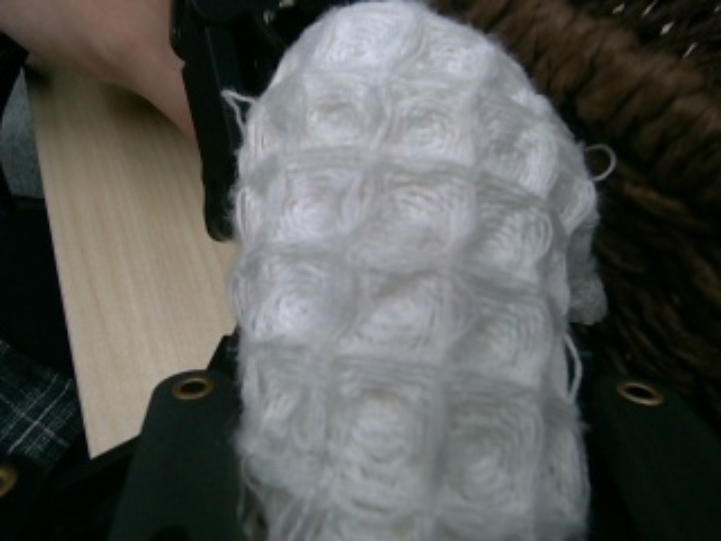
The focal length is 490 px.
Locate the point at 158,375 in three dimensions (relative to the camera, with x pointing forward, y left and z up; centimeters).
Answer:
(16.8, 7.1, -3.7)

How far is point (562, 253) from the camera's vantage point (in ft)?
0.238

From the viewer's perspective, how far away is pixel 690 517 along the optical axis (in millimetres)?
53

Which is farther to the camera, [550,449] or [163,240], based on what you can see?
[163,240]

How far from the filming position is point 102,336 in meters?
0.174

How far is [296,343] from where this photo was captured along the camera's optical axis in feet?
0.211

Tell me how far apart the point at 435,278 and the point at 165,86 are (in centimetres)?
12.5

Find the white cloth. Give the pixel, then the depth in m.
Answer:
[411,280], 0.064 m

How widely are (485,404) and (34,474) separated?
0.056 m

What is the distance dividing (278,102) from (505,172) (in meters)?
0.036

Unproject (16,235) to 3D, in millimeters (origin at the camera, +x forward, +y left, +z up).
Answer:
(252, 184, 19)

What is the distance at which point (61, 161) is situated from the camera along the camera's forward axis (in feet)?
0.708

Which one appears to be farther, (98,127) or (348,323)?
(98,127)

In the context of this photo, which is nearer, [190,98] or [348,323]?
[348,323]

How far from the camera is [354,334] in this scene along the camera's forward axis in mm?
63

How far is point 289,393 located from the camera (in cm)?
6.3

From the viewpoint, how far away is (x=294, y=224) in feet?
0.223

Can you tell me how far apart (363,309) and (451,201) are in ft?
0.062
